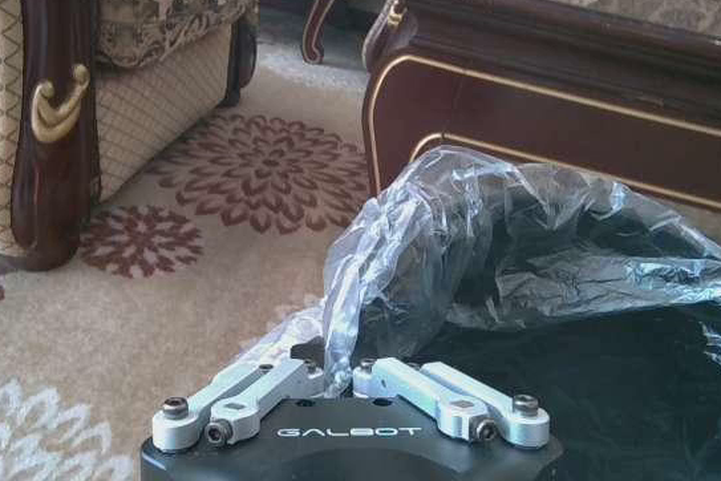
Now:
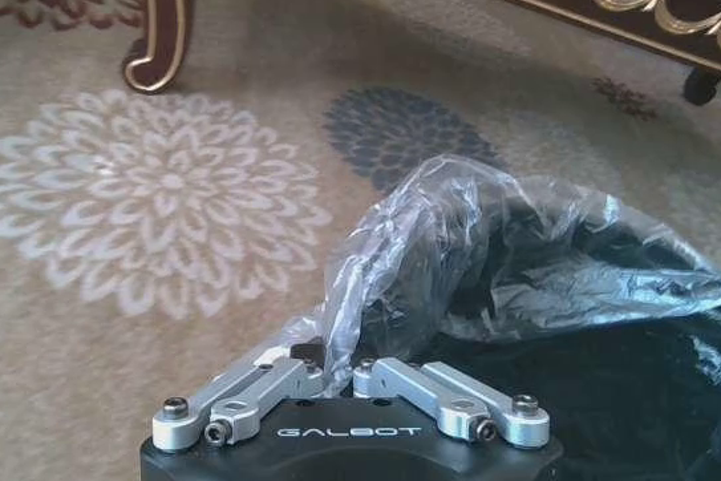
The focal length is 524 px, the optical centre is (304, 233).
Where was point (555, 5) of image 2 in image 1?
out of view
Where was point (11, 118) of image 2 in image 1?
[253, 320]
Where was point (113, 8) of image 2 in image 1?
[324, 210]
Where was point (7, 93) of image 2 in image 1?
[249, 295]
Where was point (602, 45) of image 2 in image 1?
out of view
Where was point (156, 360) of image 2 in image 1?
out of view
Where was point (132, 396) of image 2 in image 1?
out of view
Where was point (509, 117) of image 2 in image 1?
out of view
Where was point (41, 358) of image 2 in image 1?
out of view
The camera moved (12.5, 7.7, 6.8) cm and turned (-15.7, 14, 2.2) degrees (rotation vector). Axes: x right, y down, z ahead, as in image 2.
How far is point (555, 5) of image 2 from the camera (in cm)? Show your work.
Match in image 1: out of view, so can't triangulate
Depth by eye ≈ 71.7 cm
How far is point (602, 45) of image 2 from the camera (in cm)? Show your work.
Match in image 1: out of view, so can't triangulate
Depth by eye ≈ 171.7 cm
